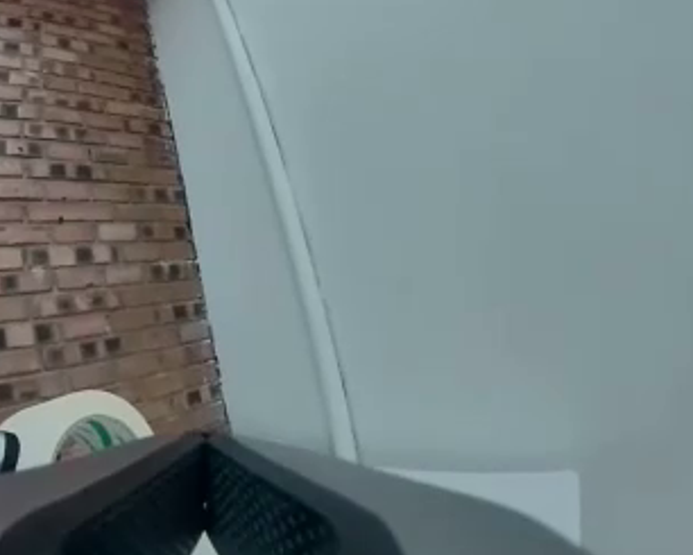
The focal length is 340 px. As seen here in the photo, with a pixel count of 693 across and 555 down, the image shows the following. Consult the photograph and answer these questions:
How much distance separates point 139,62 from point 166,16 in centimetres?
20.8

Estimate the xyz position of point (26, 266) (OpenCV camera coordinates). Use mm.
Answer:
(-690, -22, 528)

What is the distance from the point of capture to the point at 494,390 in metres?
0.54

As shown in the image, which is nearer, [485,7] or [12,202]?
[485,7]

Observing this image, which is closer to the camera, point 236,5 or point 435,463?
point 435,463

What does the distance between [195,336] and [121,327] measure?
221 millimetres

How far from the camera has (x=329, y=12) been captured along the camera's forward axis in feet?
2.02

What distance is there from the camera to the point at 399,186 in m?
0.60

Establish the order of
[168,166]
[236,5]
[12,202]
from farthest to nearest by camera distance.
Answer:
[168,166]
[236,5]
[12,202]

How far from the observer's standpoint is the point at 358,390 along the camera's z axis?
0.67m

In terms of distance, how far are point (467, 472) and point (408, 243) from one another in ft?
1.27

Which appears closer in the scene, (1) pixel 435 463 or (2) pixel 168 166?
(1) pixel 435 463

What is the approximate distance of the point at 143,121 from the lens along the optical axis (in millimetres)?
872

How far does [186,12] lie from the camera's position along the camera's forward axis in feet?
2.80

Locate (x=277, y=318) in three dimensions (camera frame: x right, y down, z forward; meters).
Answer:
(-0.152, 0.094, 0.770)

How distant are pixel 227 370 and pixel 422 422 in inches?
21.00

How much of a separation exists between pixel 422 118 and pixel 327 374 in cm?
49.1

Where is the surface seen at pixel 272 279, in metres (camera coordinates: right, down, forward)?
(-0.163, 0.005, 0.767)

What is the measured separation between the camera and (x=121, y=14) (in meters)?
0.87

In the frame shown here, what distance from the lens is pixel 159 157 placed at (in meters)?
0.90

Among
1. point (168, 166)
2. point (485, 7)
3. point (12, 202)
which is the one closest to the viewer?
point (485, 7)

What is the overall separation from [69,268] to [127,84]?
66.5 cm

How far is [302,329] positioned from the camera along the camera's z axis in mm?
729
